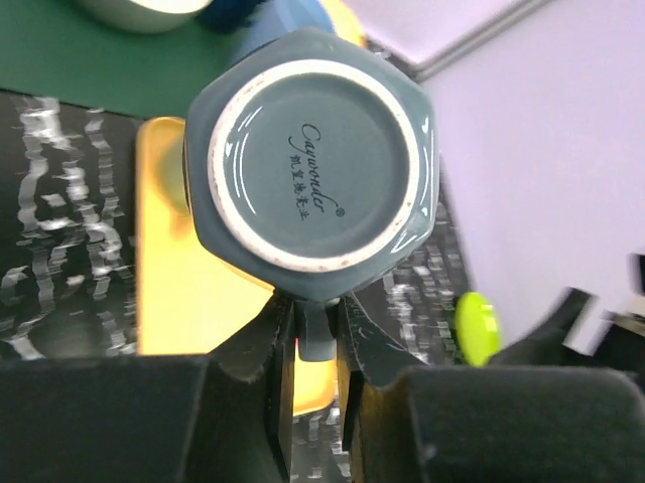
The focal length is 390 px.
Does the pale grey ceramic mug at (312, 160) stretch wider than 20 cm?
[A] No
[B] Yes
[A]
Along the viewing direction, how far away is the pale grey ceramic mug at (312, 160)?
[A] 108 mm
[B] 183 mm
[A]
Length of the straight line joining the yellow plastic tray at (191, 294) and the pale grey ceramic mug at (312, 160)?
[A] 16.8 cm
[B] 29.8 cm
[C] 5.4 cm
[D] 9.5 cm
[B]
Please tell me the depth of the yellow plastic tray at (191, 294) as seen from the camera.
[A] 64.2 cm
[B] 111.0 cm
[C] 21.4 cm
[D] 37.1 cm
[D]
